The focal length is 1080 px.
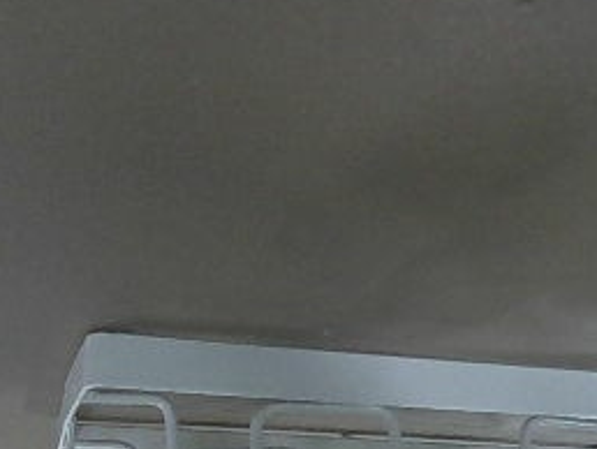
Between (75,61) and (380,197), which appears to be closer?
(75,61)

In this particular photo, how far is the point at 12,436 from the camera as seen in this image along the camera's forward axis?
41.7 cm

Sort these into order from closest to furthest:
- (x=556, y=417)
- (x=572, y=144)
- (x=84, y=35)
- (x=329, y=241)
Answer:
(x=84, y=35) < (x=572, y=144) < (x=329, y=241) < (x=556, y=417)

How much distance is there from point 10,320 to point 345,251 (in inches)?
3.76

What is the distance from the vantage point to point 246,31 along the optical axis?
0.144 metres

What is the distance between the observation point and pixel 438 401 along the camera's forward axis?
0.292m

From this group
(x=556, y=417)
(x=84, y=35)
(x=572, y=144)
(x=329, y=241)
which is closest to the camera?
(x=84, y=35)

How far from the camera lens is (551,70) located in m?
0.152

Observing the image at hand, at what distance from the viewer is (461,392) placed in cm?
29.5

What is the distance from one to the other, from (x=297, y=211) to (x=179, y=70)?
0.053 meters

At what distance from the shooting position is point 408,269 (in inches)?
9.04

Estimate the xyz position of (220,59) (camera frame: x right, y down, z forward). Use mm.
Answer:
(-10, -22, 151)

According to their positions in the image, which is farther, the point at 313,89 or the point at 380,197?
the point at 380,197

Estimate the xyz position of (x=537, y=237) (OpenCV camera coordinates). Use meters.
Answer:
(0.047, 0.002, 0.211)

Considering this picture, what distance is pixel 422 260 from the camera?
22.5 cm

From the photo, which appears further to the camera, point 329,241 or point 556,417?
point 556,417

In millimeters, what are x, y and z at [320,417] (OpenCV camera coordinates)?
(8, 69, 380)

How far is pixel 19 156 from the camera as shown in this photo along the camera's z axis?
18.0 centimetres

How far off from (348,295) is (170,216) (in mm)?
59

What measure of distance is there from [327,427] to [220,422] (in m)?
0.039

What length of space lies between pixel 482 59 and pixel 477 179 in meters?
0.040

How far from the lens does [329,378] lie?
285 millimetres

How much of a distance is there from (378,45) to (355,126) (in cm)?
2.3
